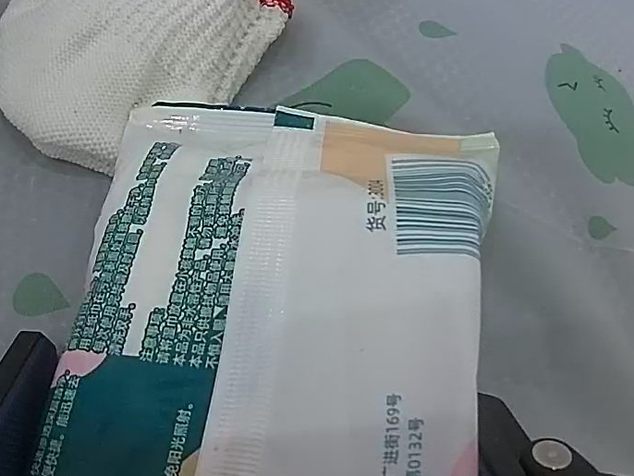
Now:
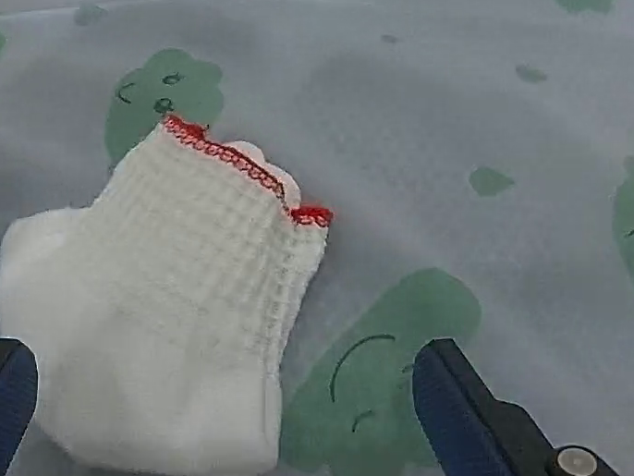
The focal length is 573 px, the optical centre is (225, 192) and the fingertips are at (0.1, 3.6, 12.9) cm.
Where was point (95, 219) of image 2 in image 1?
out of view
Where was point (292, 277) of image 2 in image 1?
[252, 39]
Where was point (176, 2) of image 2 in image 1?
out of view
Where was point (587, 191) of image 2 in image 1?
[523, 55]
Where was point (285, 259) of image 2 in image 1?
[248, 25]
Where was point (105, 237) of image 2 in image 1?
out of view
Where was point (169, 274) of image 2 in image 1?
[150, 3]
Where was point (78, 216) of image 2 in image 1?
out of view
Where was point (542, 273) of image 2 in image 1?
[473, 92]
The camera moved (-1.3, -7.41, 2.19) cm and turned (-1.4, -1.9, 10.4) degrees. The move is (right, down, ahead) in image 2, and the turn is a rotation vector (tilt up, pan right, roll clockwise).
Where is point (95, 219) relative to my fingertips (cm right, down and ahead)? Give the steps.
In image 1: out of view, so can't triangulate
Estimated depth ≈ 15.0 cm
Right of the camera = (x - centre x) · depth / focal length = (95 - 225) · 15.0 / 573 = -3.4 cm
Down from the camera = (y - centre y) · depth / focal length = (219 - 192) · 15.0 / 573 = 0.7 cm
From the fingertips = (right, down, depth) - fingertips = (-3.4, 0.7, 15.0) - (0.1, 3.6, 12.9) = (-3.5, -2.9, 2.1) cm
Between the fingers? no
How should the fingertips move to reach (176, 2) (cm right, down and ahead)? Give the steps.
In image 1: out of view, so can't triangulate
Estimated depth ≈ 24.0 cm
Right of the camera ≈ -2.1 cm
Down from the camera ≈ -8.3 cm
From the fingertips = (right, down, depth) - fingertips = (-2.1, -8.3, 24.0) - (0.1, 3.6, 12.9) = (-2.2, -11.9, 11.1) cm
Between the fingers? no
